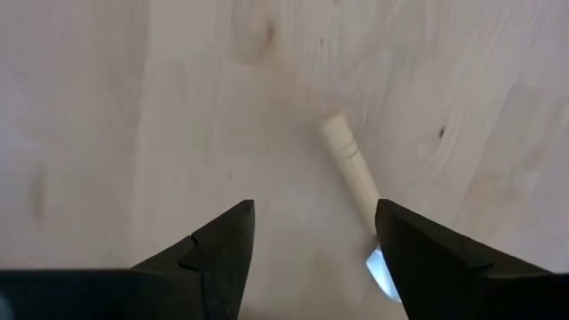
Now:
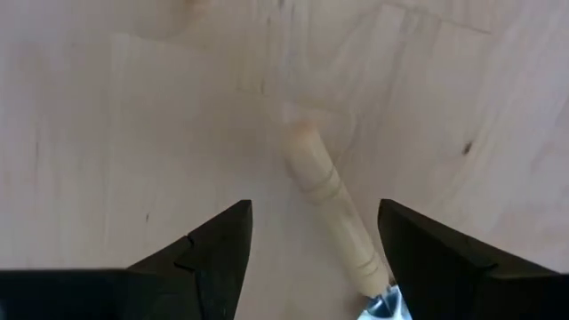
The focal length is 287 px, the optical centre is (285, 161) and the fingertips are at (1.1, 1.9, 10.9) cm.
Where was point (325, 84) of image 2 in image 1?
[347, 89]
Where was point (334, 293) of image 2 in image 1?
[350, 239]
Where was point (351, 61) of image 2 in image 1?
[363, 77]
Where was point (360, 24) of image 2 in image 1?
[368, 55]
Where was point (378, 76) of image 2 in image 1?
[379, 87]
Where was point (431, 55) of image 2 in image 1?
[412, 75]
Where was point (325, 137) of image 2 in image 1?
[348, 119]
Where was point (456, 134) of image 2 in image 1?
[432, 123]
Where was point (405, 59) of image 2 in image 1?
[396, 77]
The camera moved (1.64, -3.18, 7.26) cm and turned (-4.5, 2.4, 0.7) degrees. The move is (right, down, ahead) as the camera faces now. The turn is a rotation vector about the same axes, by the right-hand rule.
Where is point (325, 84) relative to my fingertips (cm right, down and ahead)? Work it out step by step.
Match in image 1: (347, 89)
Lens distortion: small
Corrected for the turn = (347, 89) rotated by (4.5, -2.4, -0.7) degrees = (335, 65)
Parallax in y = 65 - 84 = -19 px
Pixels from centre = 65 - 161 = -96 px
Depth = (focal length × move down - pixels from centre × move ahead) / parallax = (287 × (-3.18) - (-96) × 7.26) / (-19) = (-912.66 - (-696.96)) / (-19) = -215.7 / (-19) = 11.4 cm
Right of the camera = (x - centre x) × depth / focal length = (325 - 285) × 11.4 / 287 = 1.6 cm
Down from the camera = (y - centre y) × depth / focal length = (84 - 161) × 11.4 / 287 = -3.1 cm
From the fingertips = (right, down, depth) - fingertips = (1.6, -3.1, 11.4) - (1.1, 1.9, 10.9) = (0.5, -5.0, 0.5) cm
Is that point where the fingertips would close? no
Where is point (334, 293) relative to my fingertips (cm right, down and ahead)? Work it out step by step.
Match in image 1: (350, 239)
Lens distortion: small
Corrected for the turn = (350, 239) rotated by (4.5, -2.4, -0.7) degrees = (337, 214)
Parallax in y = 214 - 293 = -79 px
Pixels from centre = 214 - 161 = 53 px
Depth = (focal length × move down - pixels from centre × move ahead) / parallax = (287 × (-3.18) - 53 × 7.26) / (-79) = (-912.66 - 384.78) / (-79) = -1297.44 / (-79) = 16.4 cm
Right of the camera = (x - centre x) × depth / focal length = (334 - 285) × 16.4 / 287 = 2.8 cm
Down from the camera = (y - centre y) × depth / focal length = (293 - 161) × 16.4 / 287 = 7.5 cm
From the fingertips = (right, down, depth) - fingertips = (2.8, 7.5, 16.4) - (1.1, 1.9, 10.9) = (1.7, 5.6, 5.5) cm
Is that point where the fingertips would close? no
